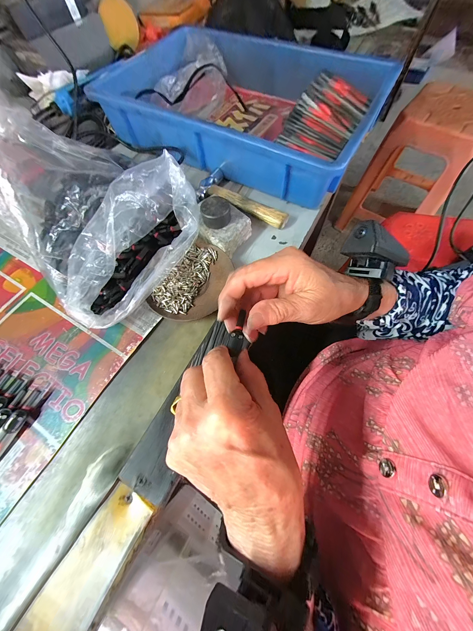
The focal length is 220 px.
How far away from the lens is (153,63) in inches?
17.42

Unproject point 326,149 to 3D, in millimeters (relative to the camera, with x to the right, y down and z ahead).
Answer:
(147, -267, 364)

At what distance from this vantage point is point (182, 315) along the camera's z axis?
0.27m

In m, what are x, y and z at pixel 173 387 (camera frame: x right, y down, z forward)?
(-0.068, 0.078, 0.236)

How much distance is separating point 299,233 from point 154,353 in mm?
259

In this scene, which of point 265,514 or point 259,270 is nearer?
point 265,514

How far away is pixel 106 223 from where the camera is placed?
0.25 metres

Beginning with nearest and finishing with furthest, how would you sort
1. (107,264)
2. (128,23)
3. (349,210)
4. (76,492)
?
1. (76,492)
2. (107,264)
3. (128,23)
4. (349,210)

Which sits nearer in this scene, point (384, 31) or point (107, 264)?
point (107, 264)

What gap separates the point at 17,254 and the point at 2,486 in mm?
299

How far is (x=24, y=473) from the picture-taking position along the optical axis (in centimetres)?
21.2

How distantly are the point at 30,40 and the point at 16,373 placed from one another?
1.810 ft

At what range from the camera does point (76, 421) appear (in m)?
0.23

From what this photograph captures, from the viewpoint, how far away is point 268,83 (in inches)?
18.10

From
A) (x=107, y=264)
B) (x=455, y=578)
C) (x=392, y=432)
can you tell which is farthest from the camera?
(x=107, y=264)

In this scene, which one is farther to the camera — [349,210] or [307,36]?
[349,210]

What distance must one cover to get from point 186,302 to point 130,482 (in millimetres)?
188

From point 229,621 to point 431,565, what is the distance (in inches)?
4.64

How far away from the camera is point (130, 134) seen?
0.40m

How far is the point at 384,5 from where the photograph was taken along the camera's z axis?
65.3 centimetres

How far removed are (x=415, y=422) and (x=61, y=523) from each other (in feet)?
1.02

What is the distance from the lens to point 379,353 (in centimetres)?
27.4

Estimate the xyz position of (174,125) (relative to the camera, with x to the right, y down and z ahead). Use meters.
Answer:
(-0.093, -0.284, 0.340)
